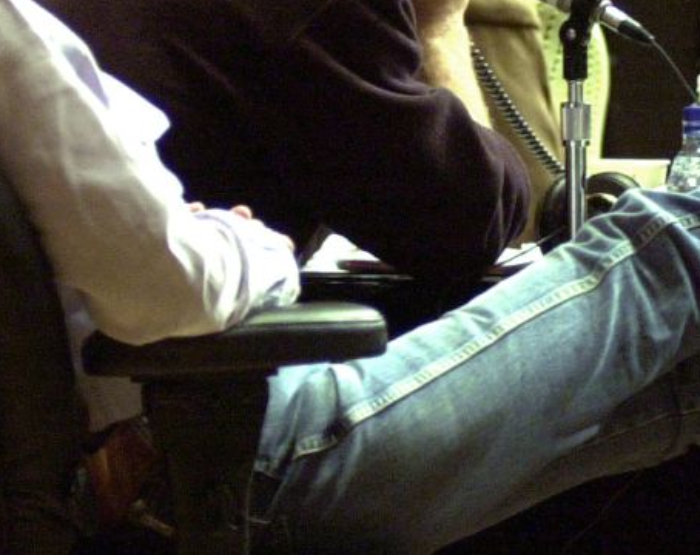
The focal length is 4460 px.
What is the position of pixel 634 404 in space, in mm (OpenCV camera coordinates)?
(228, 102, 3576)

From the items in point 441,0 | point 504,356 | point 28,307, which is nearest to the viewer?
point 28,307

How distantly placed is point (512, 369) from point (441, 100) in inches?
29.8

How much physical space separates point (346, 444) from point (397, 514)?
2.8 inches

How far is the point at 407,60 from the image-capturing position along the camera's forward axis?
160 inches

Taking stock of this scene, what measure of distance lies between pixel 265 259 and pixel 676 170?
1.33 metres

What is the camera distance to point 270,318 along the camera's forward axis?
2882 mm

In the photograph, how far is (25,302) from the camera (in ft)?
9.17

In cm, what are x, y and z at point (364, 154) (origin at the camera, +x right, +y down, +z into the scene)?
(1, -11, 394)

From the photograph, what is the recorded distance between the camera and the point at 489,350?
3.31 meters

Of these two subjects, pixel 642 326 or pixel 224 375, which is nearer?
pixel 224 375

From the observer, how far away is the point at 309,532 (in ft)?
10.3

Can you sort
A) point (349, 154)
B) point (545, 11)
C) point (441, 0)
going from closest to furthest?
point (349, 154), point (441, 0), point (545, 11)

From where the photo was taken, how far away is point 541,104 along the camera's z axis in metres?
6.03

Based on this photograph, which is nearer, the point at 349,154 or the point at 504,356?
the point at 504,356

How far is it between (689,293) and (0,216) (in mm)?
826

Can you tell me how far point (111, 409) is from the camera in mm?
3057

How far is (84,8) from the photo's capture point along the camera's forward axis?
13.6 ft

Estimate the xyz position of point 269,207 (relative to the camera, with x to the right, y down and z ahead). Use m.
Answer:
(-0.07, -0.06, 4.04)

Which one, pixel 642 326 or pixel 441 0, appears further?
pixel 441 0

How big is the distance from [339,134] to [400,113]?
6 centimetres

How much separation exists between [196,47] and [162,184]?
1.09m

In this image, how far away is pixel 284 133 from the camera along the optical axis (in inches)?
158
